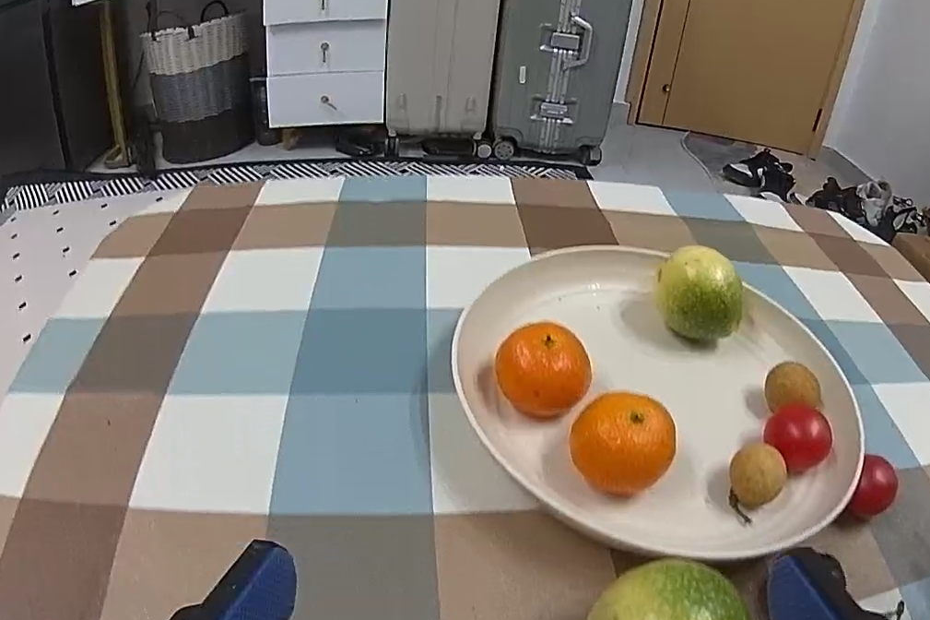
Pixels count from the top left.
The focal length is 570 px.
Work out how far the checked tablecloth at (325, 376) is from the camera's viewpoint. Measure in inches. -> Its depth is about 11.3 inches.
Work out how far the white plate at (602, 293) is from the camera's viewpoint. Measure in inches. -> Its depth is about 14.0 inches.
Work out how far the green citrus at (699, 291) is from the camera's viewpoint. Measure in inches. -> Its depth is about 12.1 inches.
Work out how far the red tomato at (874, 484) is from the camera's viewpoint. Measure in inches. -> Its depth is about 9.7 inches.
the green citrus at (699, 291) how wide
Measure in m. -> Looks like 0.053 meters.
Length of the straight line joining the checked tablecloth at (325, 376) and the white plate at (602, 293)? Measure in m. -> Estimated: 0.177 meters.
